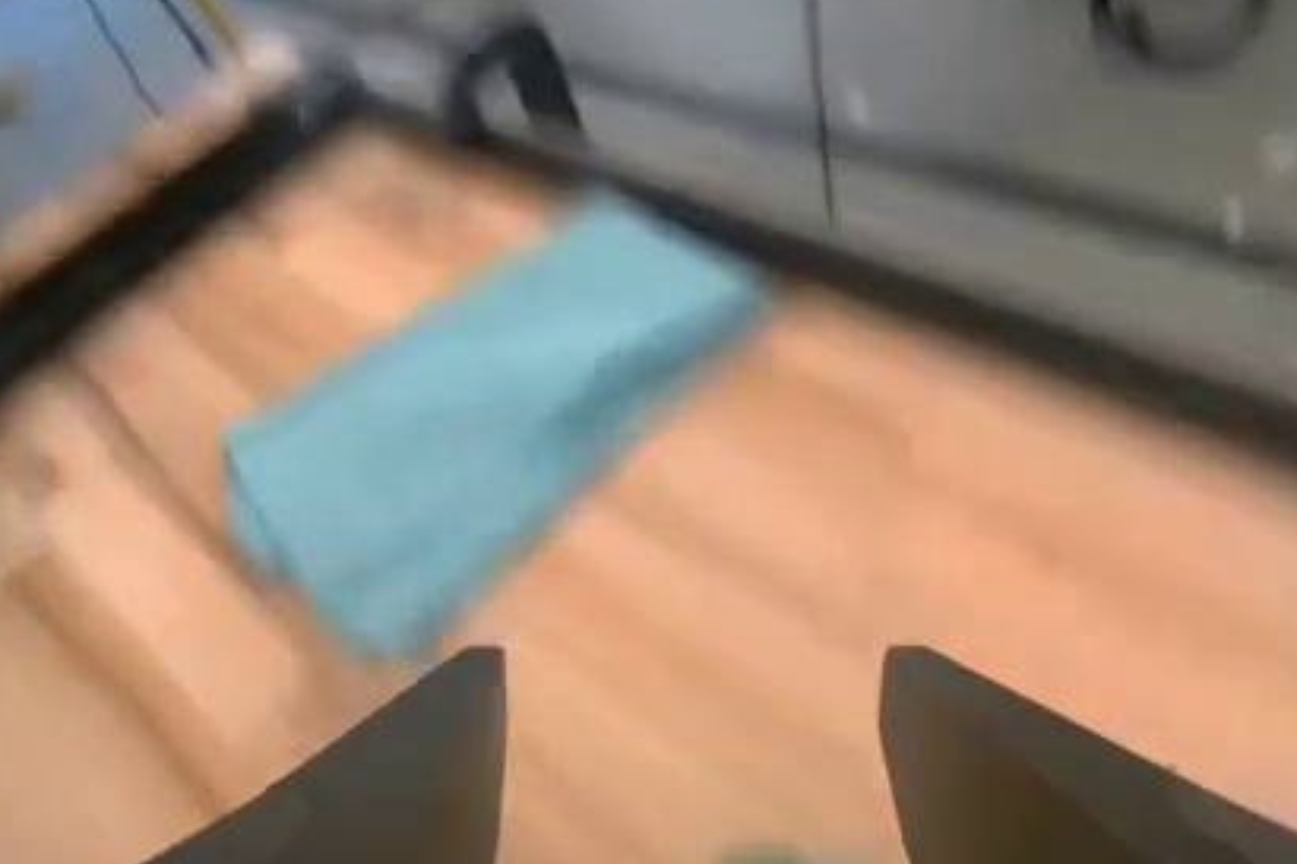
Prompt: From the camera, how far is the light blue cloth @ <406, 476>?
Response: 42.6 centimetres

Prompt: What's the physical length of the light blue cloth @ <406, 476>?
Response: 23.0 centimetres

